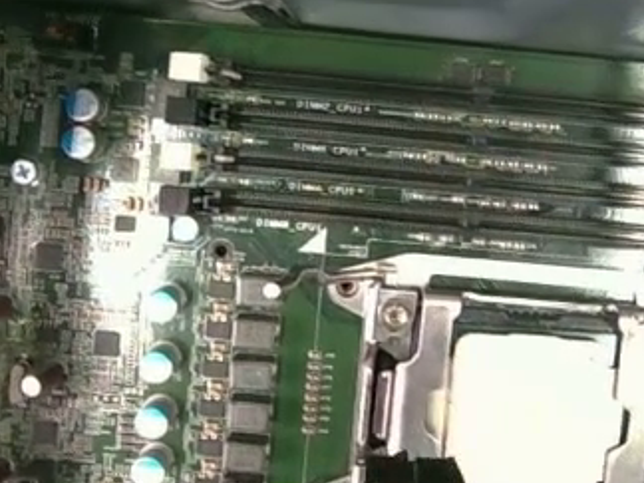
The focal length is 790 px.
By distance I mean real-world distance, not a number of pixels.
Operator: what is distance between the spot at pixel column 555, row 281 and the spot at pixel column 18, row 289
Answer in a sentence.
Robot: Measured in 3D, the distance from the spot at pixel column 555, row 281 to the spot at pixel column 18, row 289 is 13.7 centimeters.
Operator: Guess how far the spot at pixel column 44, row 319 is from the lens. Answer in a sentence.
Robot: The spot at pixel column 44, row 319 is at a depth of 20.6 centimeters.
Operator: Check: the cpu located at column 537, row 416 nearer than 15 centimeters to camera?
Robot: nope
